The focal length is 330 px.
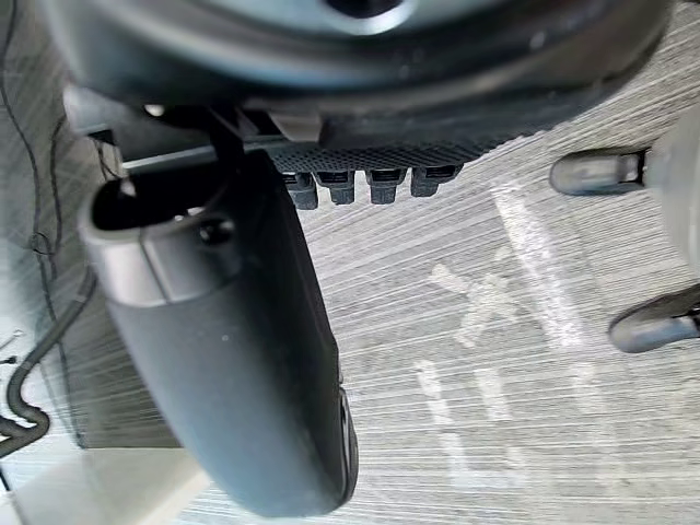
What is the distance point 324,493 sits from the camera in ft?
0.27

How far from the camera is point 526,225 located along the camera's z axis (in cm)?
55.4

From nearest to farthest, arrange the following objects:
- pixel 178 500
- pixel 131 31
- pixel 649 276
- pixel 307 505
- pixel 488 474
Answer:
pixel 131 31 → pixel 307 505 → pixel 649 276 → pixel 488 474 → pixel 178 500

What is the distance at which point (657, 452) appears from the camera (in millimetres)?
532

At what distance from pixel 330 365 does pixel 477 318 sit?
589mm

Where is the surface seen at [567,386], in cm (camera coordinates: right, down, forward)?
(36.6, 20.8, 57.7)

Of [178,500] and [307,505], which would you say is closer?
[307,505]

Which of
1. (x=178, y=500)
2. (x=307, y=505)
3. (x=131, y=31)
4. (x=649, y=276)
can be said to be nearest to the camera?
(x=131, y=31)

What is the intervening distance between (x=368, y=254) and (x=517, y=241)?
0.28 m

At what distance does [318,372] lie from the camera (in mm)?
74

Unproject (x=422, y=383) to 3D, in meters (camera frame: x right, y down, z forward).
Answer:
(0.139, 0.246, 0.703)

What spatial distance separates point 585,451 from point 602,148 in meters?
0.51

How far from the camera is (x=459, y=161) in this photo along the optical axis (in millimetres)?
84

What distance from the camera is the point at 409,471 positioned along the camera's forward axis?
0.76m

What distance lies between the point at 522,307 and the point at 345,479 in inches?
22.72

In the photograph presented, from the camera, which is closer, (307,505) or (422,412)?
(307,505)

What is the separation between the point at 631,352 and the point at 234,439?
0.64 meters

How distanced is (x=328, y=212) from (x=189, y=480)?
0.87m

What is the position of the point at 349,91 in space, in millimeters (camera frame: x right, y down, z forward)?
(-1, -26, 50)

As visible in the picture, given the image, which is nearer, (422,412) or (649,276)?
(649,276)

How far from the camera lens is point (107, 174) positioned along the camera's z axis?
1.05 metres

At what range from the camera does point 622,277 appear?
50.8 centimetres

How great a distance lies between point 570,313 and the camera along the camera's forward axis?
0.55m
